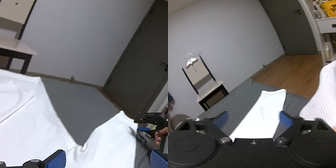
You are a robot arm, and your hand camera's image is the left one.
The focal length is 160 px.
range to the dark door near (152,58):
240 cm
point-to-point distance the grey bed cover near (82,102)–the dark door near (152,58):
211 cm
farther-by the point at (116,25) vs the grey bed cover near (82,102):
174 cm
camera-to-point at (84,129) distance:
45 cm
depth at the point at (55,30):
185 cm
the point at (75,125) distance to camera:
45 cm
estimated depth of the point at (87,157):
34 cm
